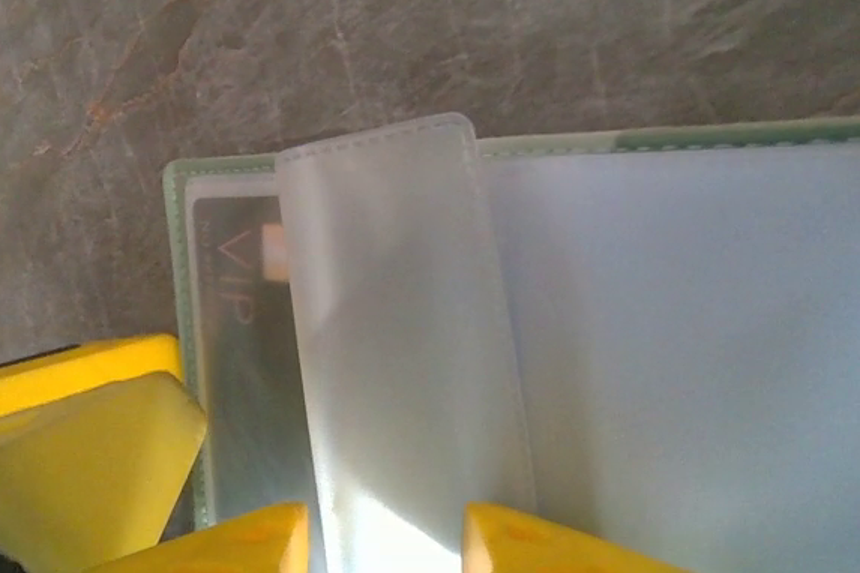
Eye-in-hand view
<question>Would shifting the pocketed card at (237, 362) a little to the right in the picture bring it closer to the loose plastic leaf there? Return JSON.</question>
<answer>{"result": "yes"}</answer>
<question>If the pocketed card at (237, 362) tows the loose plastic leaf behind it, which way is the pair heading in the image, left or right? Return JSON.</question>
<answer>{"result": "left"}</answer>
